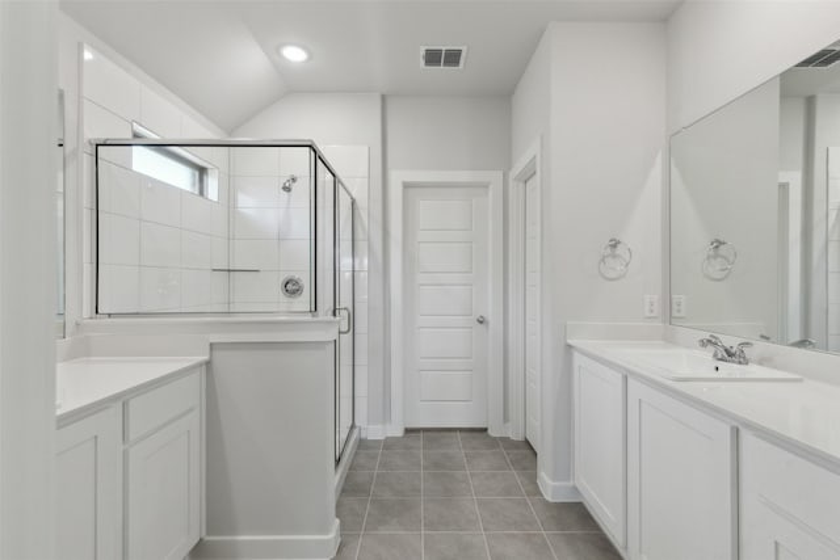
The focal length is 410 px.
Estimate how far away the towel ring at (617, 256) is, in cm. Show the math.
Endpoints: (615, 237), (615, 280)
True size ~ 24.3 cm
Apparent size = 280 - 237 = 43 px
Distance = focal length * true size / apparent size = 410 * 24.3 / 43 = 231.7 cm
